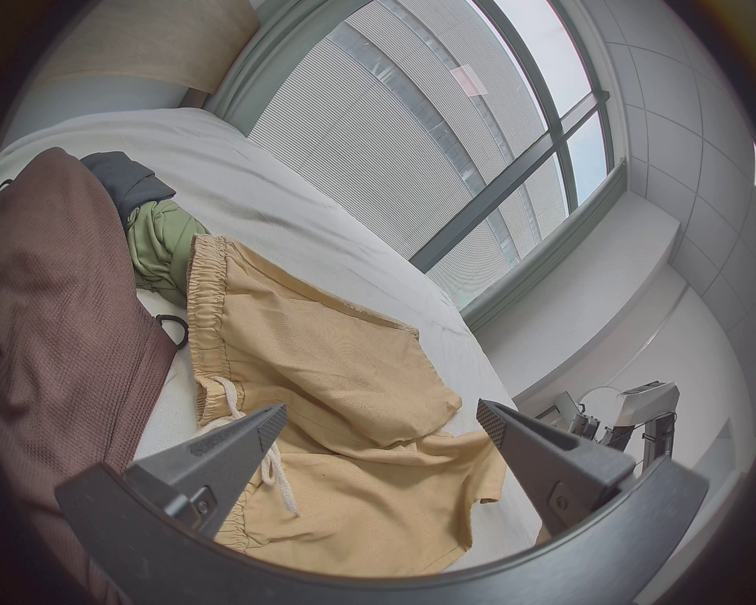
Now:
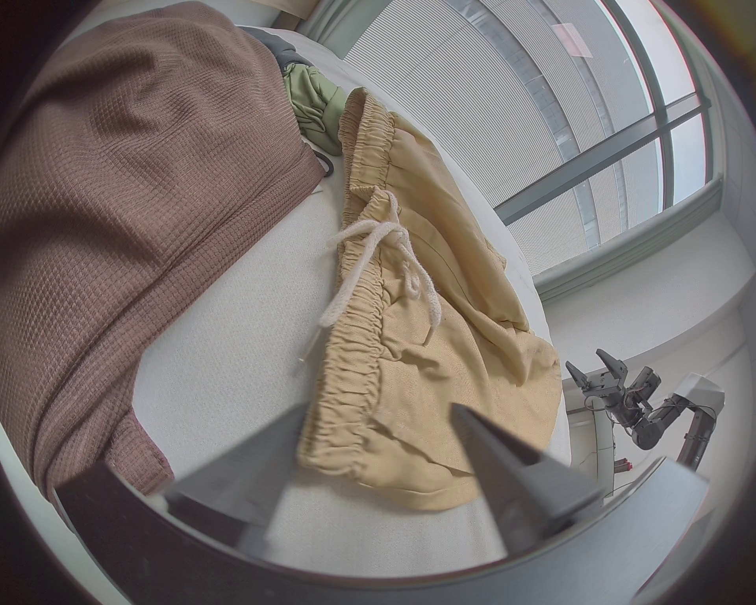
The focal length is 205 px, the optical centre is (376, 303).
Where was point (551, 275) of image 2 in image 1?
[478, 304]
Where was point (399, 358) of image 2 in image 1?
[267, 543]
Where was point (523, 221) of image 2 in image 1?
[445, 260]
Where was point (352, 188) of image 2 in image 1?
[196, 376]
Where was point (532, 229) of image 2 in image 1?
[451, 270]
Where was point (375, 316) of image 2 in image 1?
[237, 514]
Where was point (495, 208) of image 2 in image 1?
[413, 257]
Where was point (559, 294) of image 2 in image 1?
[491, 318]
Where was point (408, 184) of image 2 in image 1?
[246, 364]
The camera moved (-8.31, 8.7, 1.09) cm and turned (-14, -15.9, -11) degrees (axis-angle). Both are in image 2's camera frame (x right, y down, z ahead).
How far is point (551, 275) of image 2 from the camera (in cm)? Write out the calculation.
In image 1: (478, 304)
Lens distortion: too large to triangulate
Depth ≈ 143.3 cm
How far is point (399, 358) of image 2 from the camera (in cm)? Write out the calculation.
In image 1: (267, 543)
Lens distortion: too large to triangulate
Depth ≈ 11.6 cm
